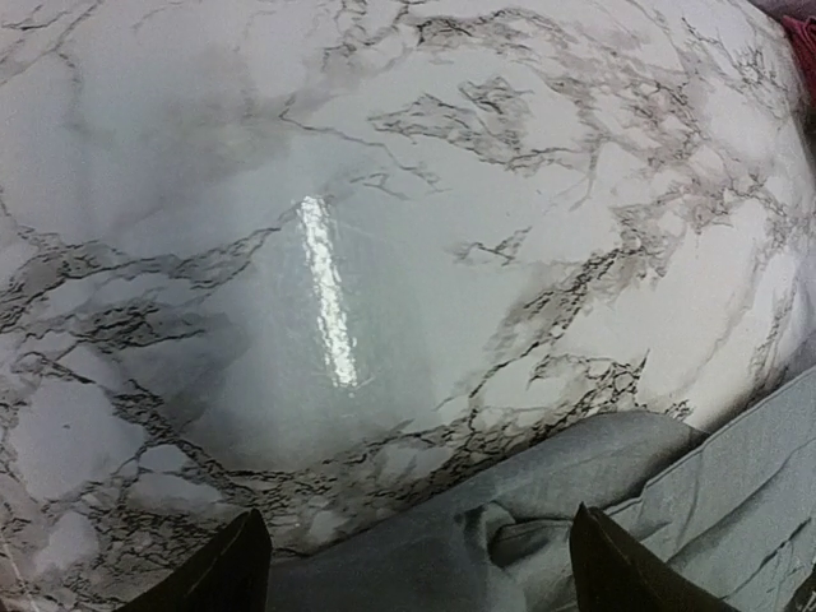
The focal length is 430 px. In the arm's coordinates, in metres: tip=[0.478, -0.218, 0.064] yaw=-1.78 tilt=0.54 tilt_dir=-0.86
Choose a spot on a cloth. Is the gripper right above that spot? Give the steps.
Cloth: at (536, 510)
Going straight down, the gripper lands at: (366, 464)
Offset right in the picture: about 0.069 m
Offset up in the picture: about -0.029 m
Picture right, in the arm's axes = (cos(yaw), sin(yaw)) = (cos(-1.78), sin(-1.78)) = (-0.208, -0.978)
Picture up, in the arm's axes = (-sin(yaw), cos(yaw)) = (0.978, -0.208)
Move = offset right * picture right + offset up * picture up = 0.069 * (-0.208, -0.978) + (-0.029) * (0.978, -0.208) = (-0.043, -0.061) m
Target = tip + move = (0.478, -0.218) + (-0.043, -0.061) = (0.435, -0.279) m
Length of the move = sqrt((-0.043)^2 + (-0.061)^2) = 0.075 m
Lined up (within 0.02 m)? 0.075 >= 0.02, so no
